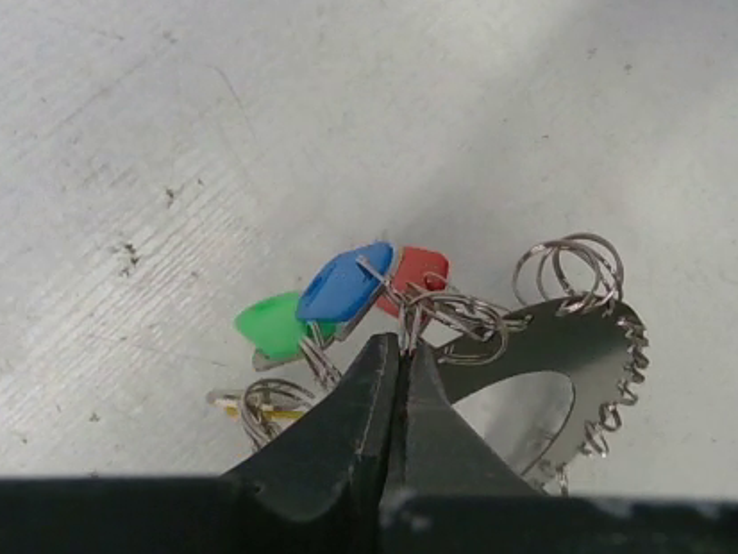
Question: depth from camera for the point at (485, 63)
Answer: Around 10.9 inches.

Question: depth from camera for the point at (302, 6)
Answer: Around 10.5 inches.

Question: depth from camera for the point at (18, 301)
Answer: Around 9.7 inches.

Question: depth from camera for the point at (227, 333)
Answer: Around 10.1 inches.

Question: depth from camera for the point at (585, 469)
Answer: Around 10.9 inches.

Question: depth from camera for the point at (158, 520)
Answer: Around 1.3 inches.

